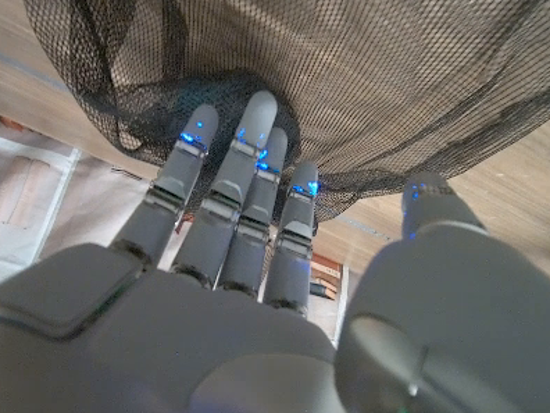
Is the surface at (340,132) more remote from the camera than the surface at (463,79)? Yes or no?
=> Yes.
What depth would a depth sensor at the camera report for the surface at (311,98)?
=> Depth: 11.2 in.
Where along the depth axis is the surface at (365,162), counting from the camera?
=> That's 13.6 in.
Could you check which is nearer to the camera, the surface at (510,132) or the surface at (20,32)?
=> It's the surface at (510,132).
Please verify whether the lens is less than 20 in from the surface at (477,164). Yes or no?
=> Yes.
